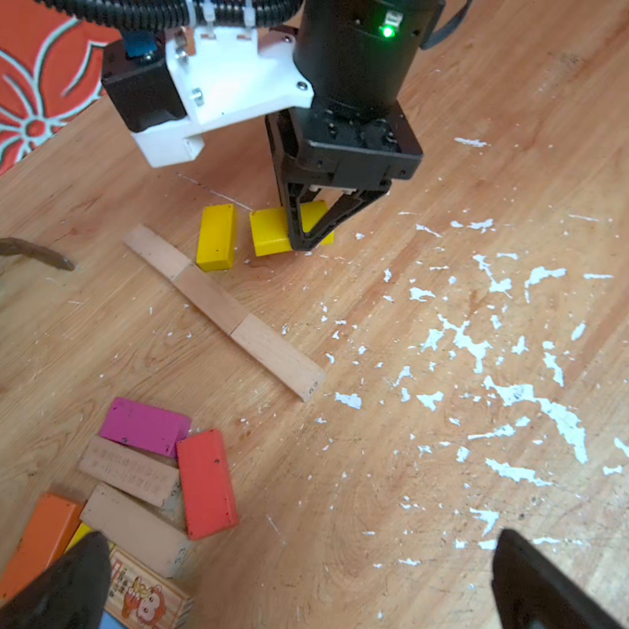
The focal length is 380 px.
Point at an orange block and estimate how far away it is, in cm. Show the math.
Pixel: (204, 466)
Opposite edges: (183, 489), (230, 479)
Size in the image = √((230 - 183)² + (489 - 479)²) = 48 px
Real size ≈ 3.2 cm
Distance from the camera = focal length · real size / size in the image = 380 · 3.2 / 48 = 25.3 cm
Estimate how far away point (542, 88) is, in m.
0.371
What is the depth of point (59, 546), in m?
0.257
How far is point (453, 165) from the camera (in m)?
0.350
